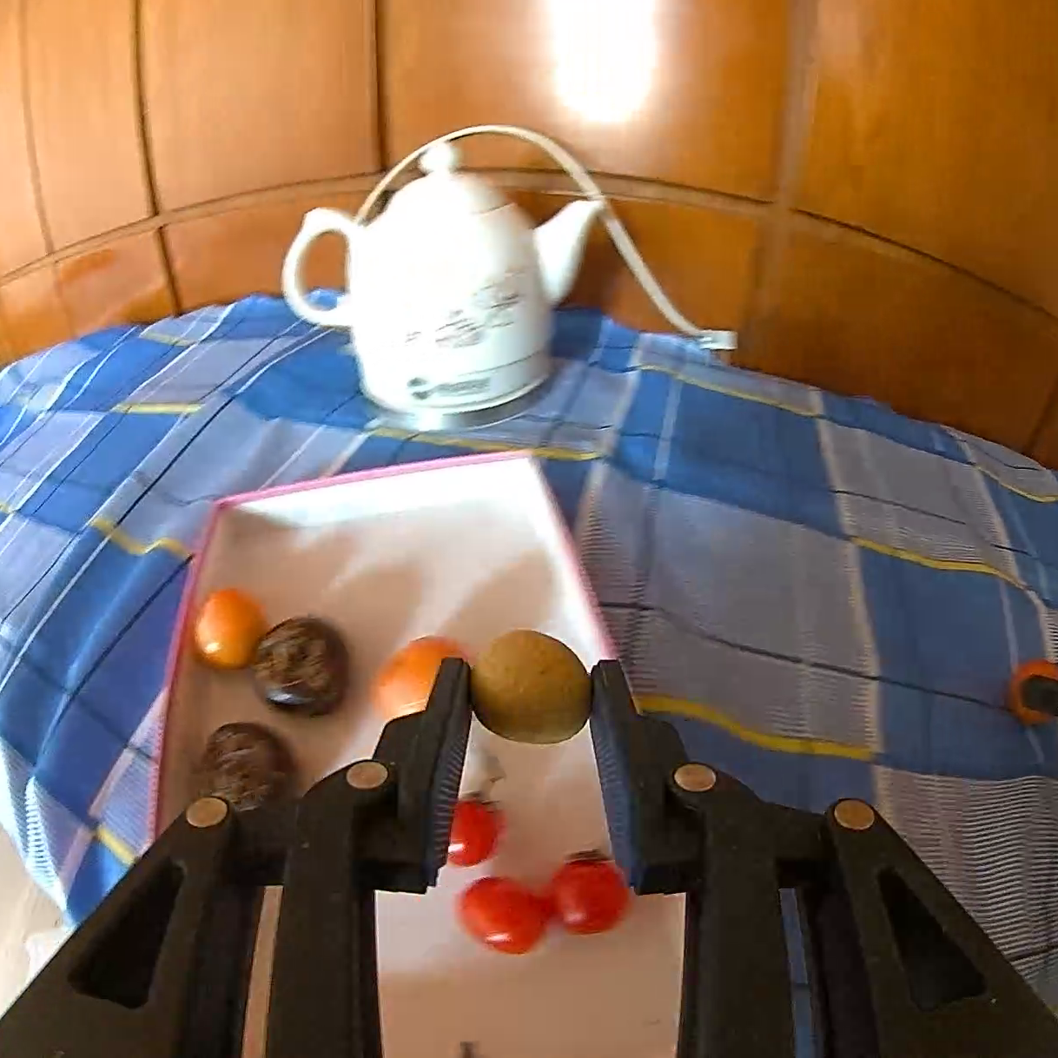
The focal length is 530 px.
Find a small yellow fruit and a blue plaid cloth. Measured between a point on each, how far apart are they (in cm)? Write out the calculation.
Small yellow fruit: pixel (529, 687), depth ≈ 10.8 cm
Blue plaid cloth: pixel (823, 581), depth ≈ 27.4 cm
Difference across the image ≈ 17.1 cm
Depth difference = 27.4 − 10.8 = 16.6 cm
Total distance = √(difference across the image² + depth difference²) = √(17.1² + 16.6²) = 23.8 cm
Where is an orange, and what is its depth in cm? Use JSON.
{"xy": [229, 624], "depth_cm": 21.1}
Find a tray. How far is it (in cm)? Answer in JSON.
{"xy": [461, 550], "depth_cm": 28.2}
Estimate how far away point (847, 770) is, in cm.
19.2
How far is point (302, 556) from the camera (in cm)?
27.7
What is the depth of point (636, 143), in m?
0.37
